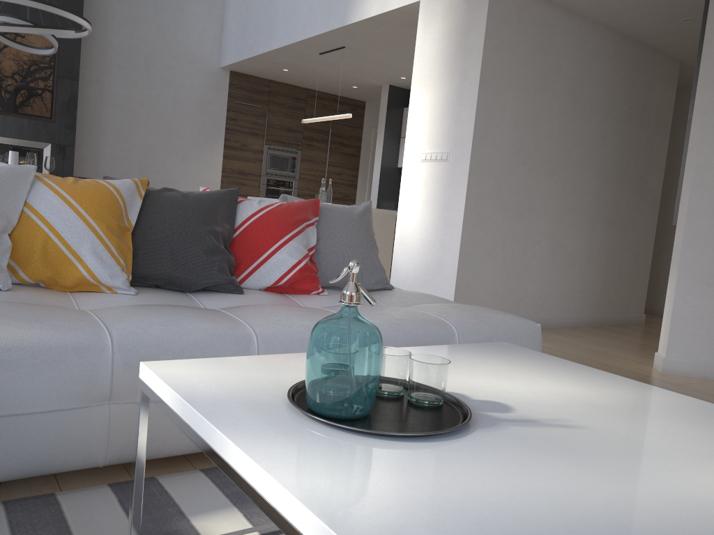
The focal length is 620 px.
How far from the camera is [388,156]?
8.25 m

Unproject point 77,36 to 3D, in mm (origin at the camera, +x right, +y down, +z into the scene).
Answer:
(-2423, -2006, 5365)

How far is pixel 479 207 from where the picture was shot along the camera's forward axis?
4.49 m

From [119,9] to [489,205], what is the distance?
5.41 meters

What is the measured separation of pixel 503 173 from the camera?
4584 millimetres

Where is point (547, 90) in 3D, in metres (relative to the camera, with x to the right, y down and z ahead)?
(1.46, -1.36, 4.75)

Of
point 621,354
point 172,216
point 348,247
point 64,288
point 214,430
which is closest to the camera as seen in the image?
point 214,430

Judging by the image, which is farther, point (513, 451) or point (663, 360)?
point (663, 360)

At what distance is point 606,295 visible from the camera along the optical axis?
555 cm

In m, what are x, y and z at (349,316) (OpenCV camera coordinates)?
(-0.01, 0.08, 1.03)

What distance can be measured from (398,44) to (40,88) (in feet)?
12.8

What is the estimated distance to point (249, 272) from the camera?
2.47 meters

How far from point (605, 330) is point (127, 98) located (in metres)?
6.01

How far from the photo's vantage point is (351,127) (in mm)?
9449

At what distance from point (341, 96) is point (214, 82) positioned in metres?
2.00

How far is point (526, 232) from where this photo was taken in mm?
4816

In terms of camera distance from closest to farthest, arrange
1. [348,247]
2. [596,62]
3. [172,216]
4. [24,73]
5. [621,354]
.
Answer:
[172,216], [348,247], [621,354], [596,62], [24,73]

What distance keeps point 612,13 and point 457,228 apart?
2.09 metres

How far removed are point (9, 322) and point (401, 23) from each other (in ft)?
15.6

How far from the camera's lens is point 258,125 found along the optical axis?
8577mm

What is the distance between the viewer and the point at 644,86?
17.9 feet

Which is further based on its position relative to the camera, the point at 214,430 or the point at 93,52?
the point at 93,52

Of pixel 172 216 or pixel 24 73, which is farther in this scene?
pixel 24 73
